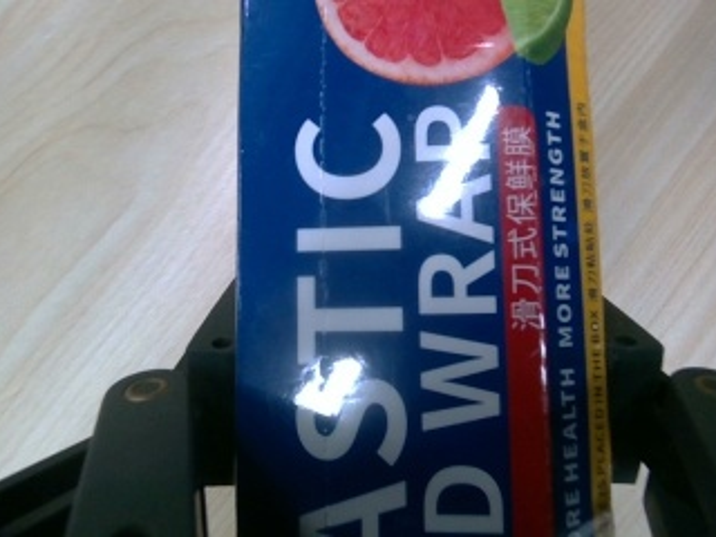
Taking depth into account, point 90,300 and point 538,175 are 12.4 cm apart.
The distance from the camera to point 229,446 is 7.5 cm.
The picture puts point 7,271 at a depth of 13.1 cm.
Between point 135,130 and point 538,175, the one more in the foreground is point 538,175.
Point 665,86 appears at a camera distance of 15.6 cm.
The camera's distance to point 92,236 comes out to 13.4 cm.
